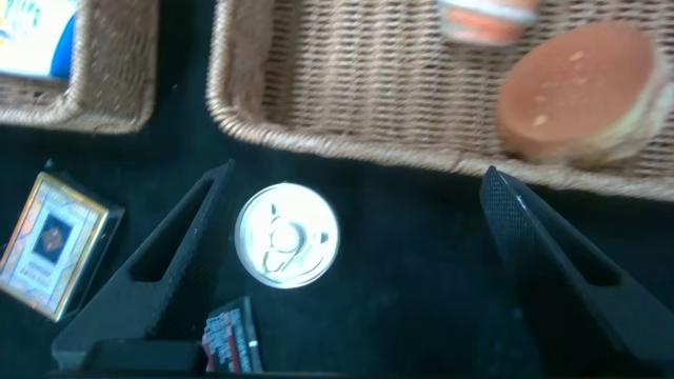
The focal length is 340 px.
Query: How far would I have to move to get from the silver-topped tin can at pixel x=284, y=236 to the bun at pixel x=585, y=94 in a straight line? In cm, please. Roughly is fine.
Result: About 18 cm.
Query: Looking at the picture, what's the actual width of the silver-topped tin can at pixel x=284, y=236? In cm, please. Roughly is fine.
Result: About 7 cm.
